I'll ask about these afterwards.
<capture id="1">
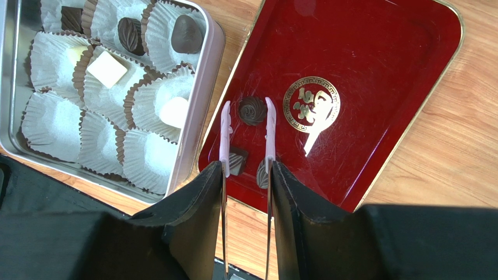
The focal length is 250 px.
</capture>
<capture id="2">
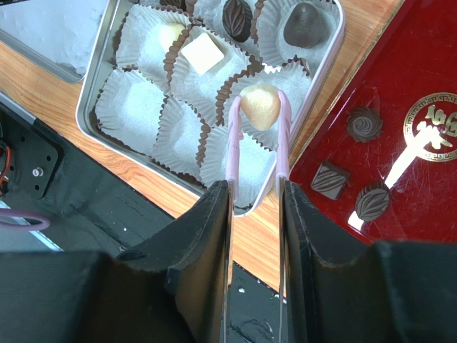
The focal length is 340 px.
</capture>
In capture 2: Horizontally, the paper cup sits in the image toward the left.
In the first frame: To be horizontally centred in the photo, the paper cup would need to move right.
